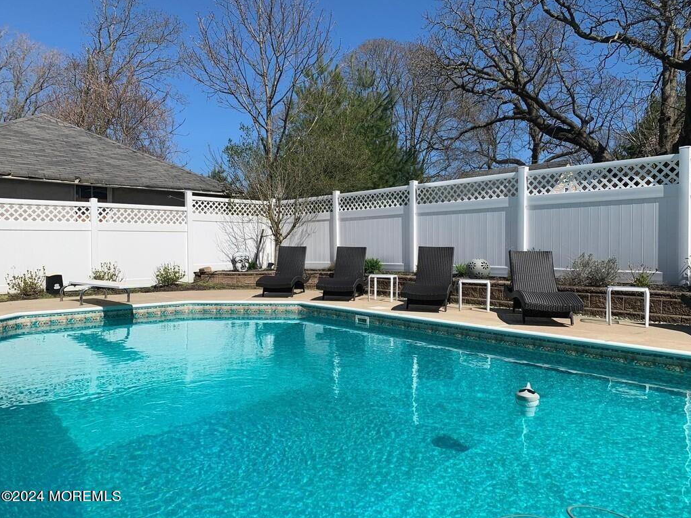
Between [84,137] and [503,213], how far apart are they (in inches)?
547

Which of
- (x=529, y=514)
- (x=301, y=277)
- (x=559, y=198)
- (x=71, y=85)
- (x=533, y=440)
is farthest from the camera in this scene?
(x=71, y=85)

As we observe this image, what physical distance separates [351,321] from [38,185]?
1010 centimetres

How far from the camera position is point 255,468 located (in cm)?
338

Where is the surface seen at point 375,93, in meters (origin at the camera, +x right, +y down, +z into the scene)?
(1.20, -6.69, 20.03)

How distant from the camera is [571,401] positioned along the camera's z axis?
4658 millimetres

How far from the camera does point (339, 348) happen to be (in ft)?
22.9

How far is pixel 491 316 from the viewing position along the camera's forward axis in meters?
7.90

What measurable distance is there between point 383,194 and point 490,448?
336 inches

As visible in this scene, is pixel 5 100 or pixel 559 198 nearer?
pixel 559 198

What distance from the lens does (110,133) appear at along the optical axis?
962 inches

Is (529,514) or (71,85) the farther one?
(71,85)

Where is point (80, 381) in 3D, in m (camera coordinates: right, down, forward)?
(-2.88, 1.33, 5.40)

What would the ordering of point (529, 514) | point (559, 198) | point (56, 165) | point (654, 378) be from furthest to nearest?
point (56, 165)
point (559, 198)
point (654, 378)
point (529, 514)

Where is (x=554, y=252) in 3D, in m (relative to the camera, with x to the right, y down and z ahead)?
(3.70, -0.11, 8.82)

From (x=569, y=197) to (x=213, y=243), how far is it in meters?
9.02

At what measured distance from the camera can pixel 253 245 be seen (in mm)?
14451

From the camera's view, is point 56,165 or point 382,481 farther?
point 56,165

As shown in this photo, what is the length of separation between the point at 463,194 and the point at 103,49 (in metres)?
21.4

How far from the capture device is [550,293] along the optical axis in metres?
7.42

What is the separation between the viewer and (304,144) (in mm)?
16562

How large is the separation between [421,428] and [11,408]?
3666 millimetres

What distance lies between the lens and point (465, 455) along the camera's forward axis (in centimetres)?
354
